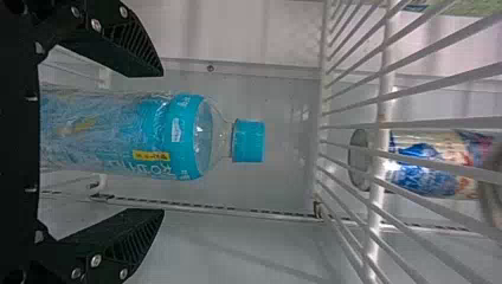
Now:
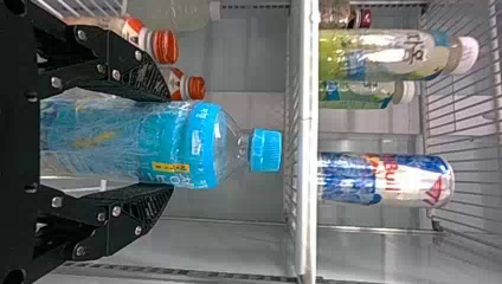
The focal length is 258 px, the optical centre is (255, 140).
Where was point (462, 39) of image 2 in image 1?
out of view
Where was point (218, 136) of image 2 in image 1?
moved
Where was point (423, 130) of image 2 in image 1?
out of view
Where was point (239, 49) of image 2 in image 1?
out of view
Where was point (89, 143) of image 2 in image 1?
moved
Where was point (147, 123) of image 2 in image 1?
moved
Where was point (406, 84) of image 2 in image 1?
out of view
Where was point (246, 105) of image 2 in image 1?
[259, 22]
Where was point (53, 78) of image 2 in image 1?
on the gripper
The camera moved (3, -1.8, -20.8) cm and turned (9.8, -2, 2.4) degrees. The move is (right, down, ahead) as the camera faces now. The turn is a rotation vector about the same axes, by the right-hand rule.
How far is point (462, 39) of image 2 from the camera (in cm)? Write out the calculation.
In image 1: out of view, so can't triangulate
Estimated depth ≈ 26.7 cm
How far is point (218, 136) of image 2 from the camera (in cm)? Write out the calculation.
In image 1: it moved, so can't triangulate
Estimated depth ≈ 18.3 cm
